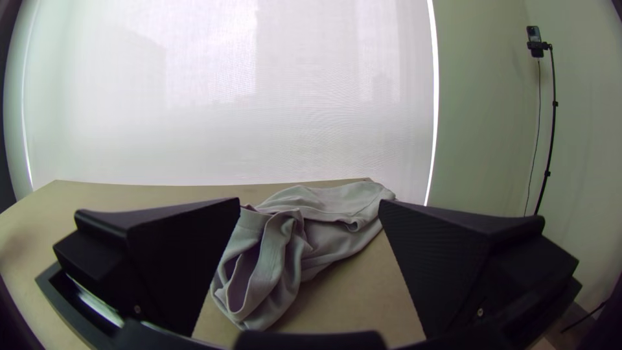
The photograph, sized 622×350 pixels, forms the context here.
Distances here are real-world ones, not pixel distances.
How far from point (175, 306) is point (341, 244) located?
0.843 ft

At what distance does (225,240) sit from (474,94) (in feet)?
2.332

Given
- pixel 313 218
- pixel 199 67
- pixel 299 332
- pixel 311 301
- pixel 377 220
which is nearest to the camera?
pixel 299 332

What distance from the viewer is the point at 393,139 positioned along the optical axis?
639 millimetres

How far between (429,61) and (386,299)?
0.685 meters

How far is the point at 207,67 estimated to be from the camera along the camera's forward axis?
50.8 centimetres

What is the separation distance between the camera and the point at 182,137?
0.528m

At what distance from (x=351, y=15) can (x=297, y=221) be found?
1.817ft

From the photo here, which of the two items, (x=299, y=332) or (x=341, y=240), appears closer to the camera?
(x=299, y=332)

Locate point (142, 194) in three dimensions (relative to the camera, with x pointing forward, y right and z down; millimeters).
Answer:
(446, -430, 119)

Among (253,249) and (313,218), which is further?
(313,218)

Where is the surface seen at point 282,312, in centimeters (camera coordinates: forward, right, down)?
(17.0, -2.6, 15.8)

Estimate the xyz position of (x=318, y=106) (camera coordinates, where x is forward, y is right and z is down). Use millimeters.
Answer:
(578, 22, -108)

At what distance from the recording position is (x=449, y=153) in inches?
25.68

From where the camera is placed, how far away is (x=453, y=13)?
49.4 centimetres

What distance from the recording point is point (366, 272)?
24.3 centimetres

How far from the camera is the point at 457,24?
0.496 m

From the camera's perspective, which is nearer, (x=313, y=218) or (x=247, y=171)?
(x=313, y=218)

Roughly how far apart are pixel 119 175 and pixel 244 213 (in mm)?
600

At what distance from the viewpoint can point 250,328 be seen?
14.2cm

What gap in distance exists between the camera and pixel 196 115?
52.6 centimetres

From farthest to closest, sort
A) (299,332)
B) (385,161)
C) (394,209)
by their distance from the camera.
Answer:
1. (385,161)
2. (299,332)
3. (394,209)

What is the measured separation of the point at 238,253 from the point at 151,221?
0.565 ft
